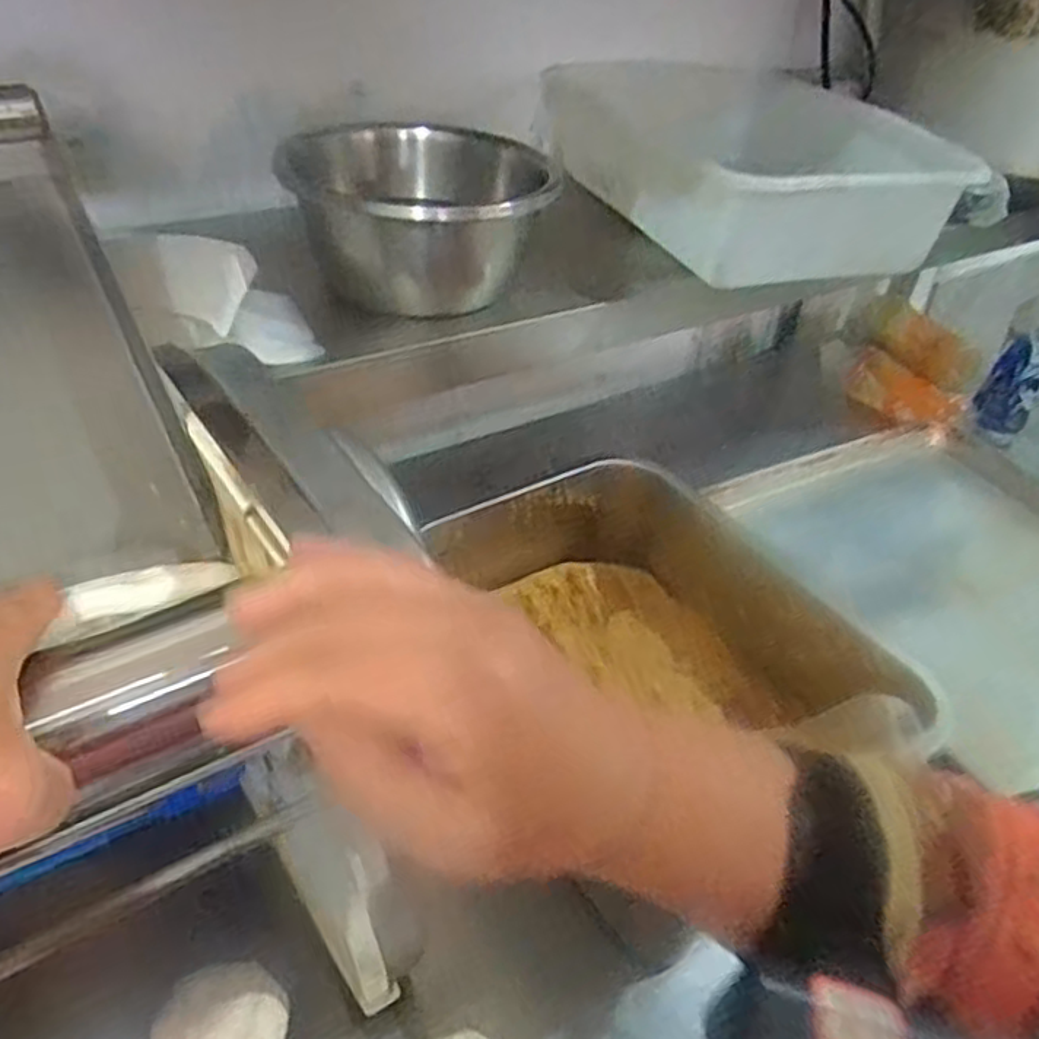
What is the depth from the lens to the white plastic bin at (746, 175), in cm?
77.7
